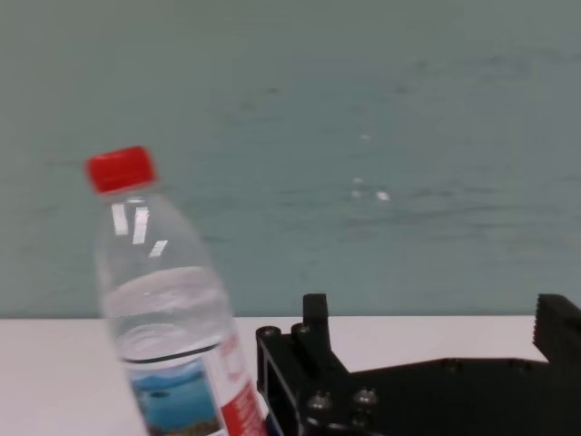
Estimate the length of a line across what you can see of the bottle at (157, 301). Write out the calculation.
Real size: about 6.0 cm
Opposite edges: (105, 316), (221, 283)
Apparent size = sqrt((221 - 105)^2 + (316 - 283)^2) = 121 px
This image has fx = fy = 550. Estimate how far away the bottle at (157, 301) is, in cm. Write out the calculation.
Distance = focal length * real size / apparent size = 550 * 6.0 / 121 = 27.3 cm
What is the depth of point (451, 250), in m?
0.511
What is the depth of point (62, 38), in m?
0.618
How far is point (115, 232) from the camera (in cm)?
27.2
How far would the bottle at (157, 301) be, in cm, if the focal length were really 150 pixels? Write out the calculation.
Distance = focal length * real size / apparent size = 150 * 6.0 / 121 = 7.4 cm
